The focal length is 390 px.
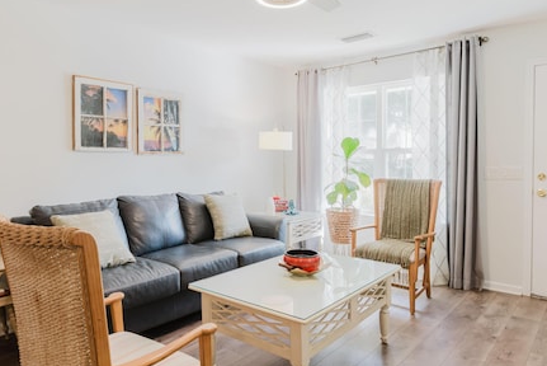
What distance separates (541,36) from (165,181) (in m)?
3.52

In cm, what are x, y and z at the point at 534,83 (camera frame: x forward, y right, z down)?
(344, 222, -85)

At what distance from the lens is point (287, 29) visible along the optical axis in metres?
3.56

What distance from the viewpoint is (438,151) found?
12.8 feet

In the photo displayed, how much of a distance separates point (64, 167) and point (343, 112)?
299 centimetres

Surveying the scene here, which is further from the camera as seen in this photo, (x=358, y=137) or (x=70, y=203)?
(x=358, y=137)

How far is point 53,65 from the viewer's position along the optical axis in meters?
2.94

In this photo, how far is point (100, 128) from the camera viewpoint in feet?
10.5

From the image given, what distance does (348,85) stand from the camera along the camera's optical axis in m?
4.58

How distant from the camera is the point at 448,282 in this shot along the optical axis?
376 cm

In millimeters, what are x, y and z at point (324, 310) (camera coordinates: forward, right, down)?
(1875, 241, 612)

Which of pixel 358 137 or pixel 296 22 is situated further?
pixel 358 137

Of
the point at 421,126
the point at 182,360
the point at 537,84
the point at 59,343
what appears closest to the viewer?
the point at 59,343

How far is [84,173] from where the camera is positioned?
3125 mm

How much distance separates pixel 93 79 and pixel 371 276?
2585 millimetres

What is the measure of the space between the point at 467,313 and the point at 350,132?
229cm

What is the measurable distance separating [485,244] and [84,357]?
3.62 metres

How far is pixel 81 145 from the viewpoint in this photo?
309 centimetres

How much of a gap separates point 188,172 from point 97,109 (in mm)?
1081

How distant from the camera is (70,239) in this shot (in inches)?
38.4

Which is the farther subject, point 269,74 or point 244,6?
point 269,74

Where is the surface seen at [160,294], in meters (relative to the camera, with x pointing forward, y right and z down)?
(2.55, -0.75, 0.73)

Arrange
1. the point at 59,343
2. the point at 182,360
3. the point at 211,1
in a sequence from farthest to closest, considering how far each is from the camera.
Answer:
the point at 211,1 > the point at 182,360 > the point at 59,343
